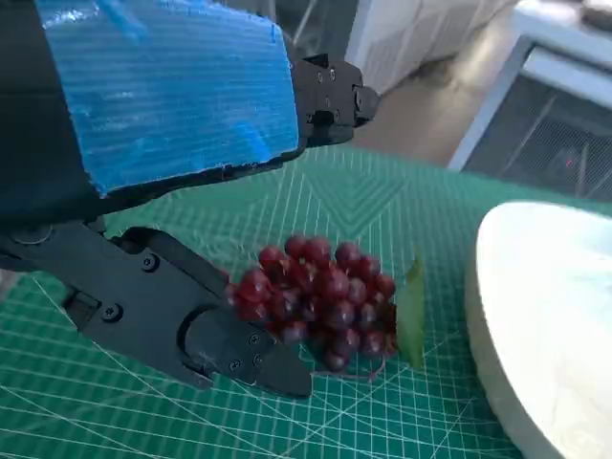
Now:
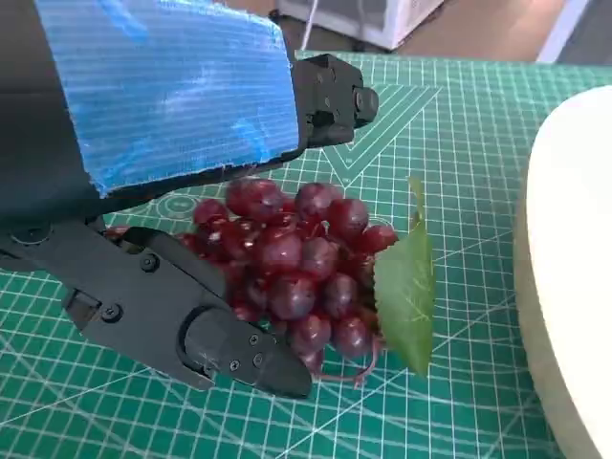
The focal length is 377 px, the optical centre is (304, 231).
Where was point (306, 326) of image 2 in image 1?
[348, 334]
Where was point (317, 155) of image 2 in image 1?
[326, 220]
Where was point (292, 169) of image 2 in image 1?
[308, 228]
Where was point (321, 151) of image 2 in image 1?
[328, 217]
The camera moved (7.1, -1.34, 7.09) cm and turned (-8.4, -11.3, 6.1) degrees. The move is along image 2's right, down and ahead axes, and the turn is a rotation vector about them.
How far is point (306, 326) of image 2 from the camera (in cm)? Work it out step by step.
Same point in image 1: (348, 334)
Lens distortion: small
With the camera's turn undone = (348, 334) rotated by (8.4, 11.3, -6.1) degrees = (432, 270)
Parallax in x = 432 - 306 = 126 px
Pixels from centre = 432 - 304 = 128 px
Depth = (focal length * move right - pixels from centre * move ahead) / parallax = (377 * 7.1 - 128 * 7.09) / 126 = (2676.7 - 907.52) / 126 = 1769.18 / 126 = 14.0 cm
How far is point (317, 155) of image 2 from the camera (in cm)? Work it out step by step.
Same point in image 1: (326, 220)
Lens distortion: small
With the camera's turn undone = (326, 220) rotated by (8.4, 11.3, -6.1) degrees = (399, 156)
Parallax in x = 399 - 317 = 82 px
Pixels from centre = 399 - 304 = 95 px
Depth = (focal length * move right - pixels from centre * move ahead) / parallax = (377 * 7.1 - 95 * 7.09) / 82 = (2676.7 - 673.55) / 82 = 2003.15 / 82 = 24.4 cm
